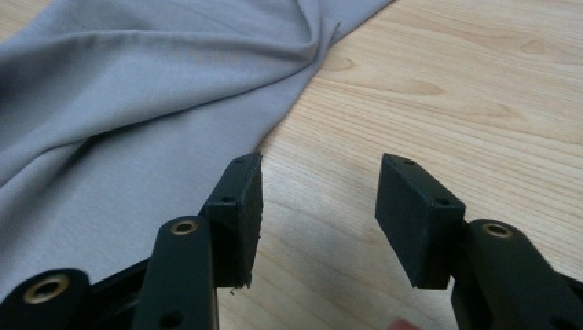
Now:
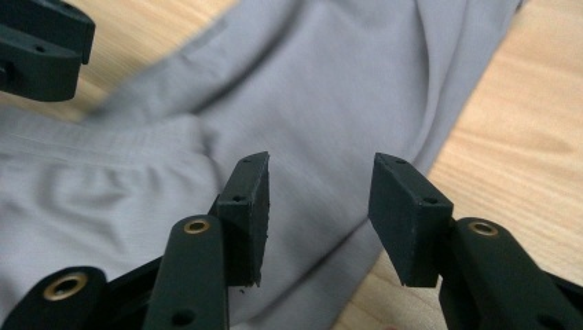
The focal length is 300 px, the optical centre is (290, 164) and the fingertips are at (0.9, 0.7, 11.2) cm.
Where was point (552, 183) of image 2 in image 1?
[426, 118]
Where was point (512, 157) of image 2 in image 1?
[395, 101]
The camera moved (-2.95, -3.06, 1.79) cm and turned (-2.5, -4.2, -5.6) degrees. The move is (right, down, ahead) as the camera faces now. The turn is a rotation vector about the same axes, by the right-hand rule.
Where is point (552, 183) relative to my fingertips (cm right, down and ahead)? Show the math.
Same point in image 1: (426, 118)
Lens distortion: small
Corrected for the turn = (426, 118) rotated by (2.5, 4.2, 5.6) degrees = (459, 118)
Shift in x = 459 − 552 = -93 px
Pixels from centre = 459 − 290 = 169 px
Depth = (focal length × move right − pixels from centre × move ahead) / shift = (300 × (-2.95) − 169 × 1.79) / (-93) = (-885 − 302.51) / (-93) = -1187.51 / (-93) = 12.8 cm
Right of the camera = (x − centre x) × depth / focal length = (552 − 290) × 12.8 / 300 = 11.2 cm
Down from the camera = (y − centre y) × depth / focal length = (183 − 164) × 12.8 / 300 = 0.8 cm
From the fingertips = (right, down, depth) − fingertips = (11.2, 0.8, 12.8) − (0.9, 0.7, 11.2) = (10.3, 0.1, 1.6) cm
If I closed now, would that point be between the fingertips? no
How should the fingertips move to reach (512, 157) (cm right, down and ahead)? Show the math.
Same point in image 1: (395, 101)
Lens distortion: small
Corrected for the turn = (395, 101) rotated by (2.5, 4.2, 5.6) degrees = (428, 97)
Shift in x = 428 − 512 = -84 px
Pixels from centre = 428 − 290 = 138 px
Depth = (focal length × move right − pixels from centre × move ahead) / shift = (300 × (-2.95) − 138 × 1.79) / (-84) = (-885 − 247.02) / (-84) = -1132.02 / (-84) = 13.5 cm
Right of the camera = (x − centre x) × depth / focal length = (512 − 290) × 13.5 / 300 = 10.0 cm
Down from the camera = (y − centre y) × depth / focal length = (157 − 164) × 13.5 / 300 = -0.3 cm
From the fingertips = (right, down, depth) − fingertips = (10.0, -0.3, 13.5) − (0.9, 0.7, 11.2) = (9.1, -1.0, 2.3) cm
If I closed now, would that point be between the fingertips? no
